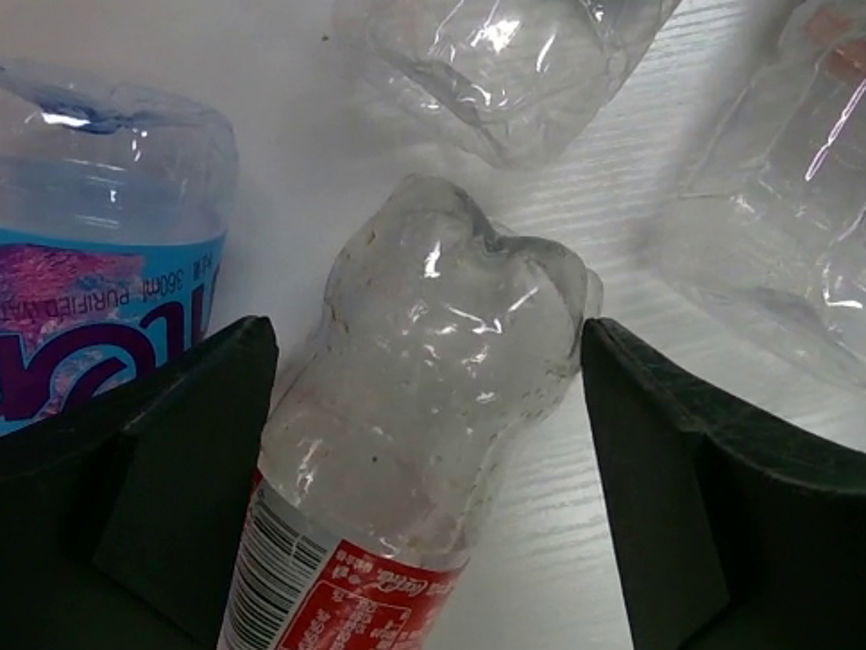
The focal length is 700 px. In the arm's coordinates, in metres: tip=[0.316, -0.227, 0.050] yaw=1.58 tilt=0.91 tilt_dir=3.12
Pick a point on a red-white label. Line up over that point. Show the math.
Red-white label: at (356, 609)
Going straight down, the gripper lands at: (426, 331)
Offset right in the picture ~ -0.013 m
Offset up in the picture ~ -0.051 m
Picture right, in the arm's axes = (cos(yaw), sin(yaw)) = (cos(1.58), sin(1.58)) = (-0.009, 1.000)
Picture up, in the arm's axes = (-sin(yaw), cos(yaw)) = (-1.000, -0.009)
Move = offset right * picture right + offset up * picture up = -0.013 * (-0.009, 1.000) + (-0.051) * (-1.000, -0.009) = (0.051, -0.013) m
Goal = tip + move = (0.316, -0.227) + (0.051, -0.013) = (0.367, -0.240) m
Length of the move = sqrt(0.051**2 + (-0.013)**2) = 0.053 m
Lined up before moving (within 0.02 m)? 0.053 >= 0.02, so no
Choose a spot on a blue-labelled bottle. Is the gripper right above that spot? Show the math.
Blue-labelled bottle: at (40, 283)
Going straight down, the gripper lands at: (426, 331)
Offset right in the picture ~ -0.066 m
Offset up in the picture ~ 0.011 m
Picture right, in the arm's axes = (cos(yaw), sin(yaw)) = (cos(1.58), sin(1.58)) = (-0.009, 1.000)
Picture up, in the arm's axes = (-sin(yaw), cos(yaw)) = (-1.000, -0.009)
Move = offset right * picture right + offset up * picture up = -0.066 * (-0.009, 1.000) + 0.011 * (-1.000, -0.009) = (-0.010, -0.066) m
Goal = tip + move = (0.316, -0.227) + (-0.010, -0.066) = (0.306, -0.293) m
Length of the move = sqrt((-0.010)**2 + (-0.066)**2) = 0.067 m
Lined up (within 0.02 m)? 0.067 >= 0.02, so no
